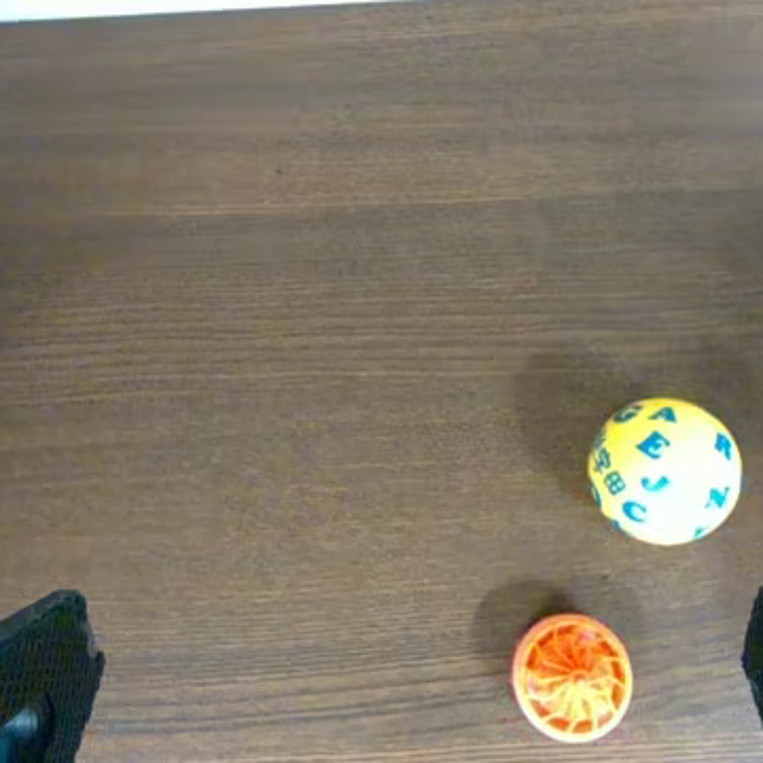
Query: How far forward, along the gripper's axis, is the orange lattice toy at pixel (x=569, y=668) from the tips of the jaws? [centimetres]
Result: About 14.3 centimetres along the axis.
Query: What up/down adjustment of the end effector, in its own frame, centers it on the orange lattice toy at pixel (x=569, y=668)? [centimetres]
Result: Move 17.1 centimetres down.
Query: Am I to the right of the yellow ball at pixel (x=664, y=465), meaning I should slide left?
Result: nope
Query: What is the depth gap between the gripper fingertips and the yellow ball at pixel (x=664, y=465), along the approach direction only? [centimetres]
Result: 17.4 centimetres from the fingertips.
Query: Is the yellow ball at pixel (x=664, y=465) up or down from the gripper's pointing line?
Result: It's down in the gripper's frame.
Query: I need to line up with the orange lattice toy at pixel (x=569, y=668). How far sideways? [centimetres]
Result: About 6.0 centimetres to the right, I think.
